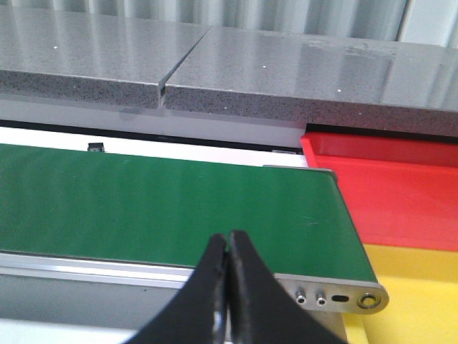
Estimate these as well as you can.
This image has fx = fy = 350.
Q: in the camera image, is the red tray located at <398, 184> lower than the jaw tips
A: No.
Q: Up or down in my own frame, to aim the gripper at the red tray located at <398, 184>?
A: Move the gripper down.
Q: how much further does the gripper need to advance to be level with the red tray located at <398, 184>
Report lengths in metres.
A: The red tray located at <398, 184>: 0.359 metres.
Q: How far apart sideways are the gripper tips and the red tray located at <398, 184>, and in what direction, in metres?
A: Close to 0.234 metres to the right.
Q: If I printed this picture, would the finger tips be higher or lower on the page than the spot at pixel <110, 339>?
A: The finger tips are higher in the picture.
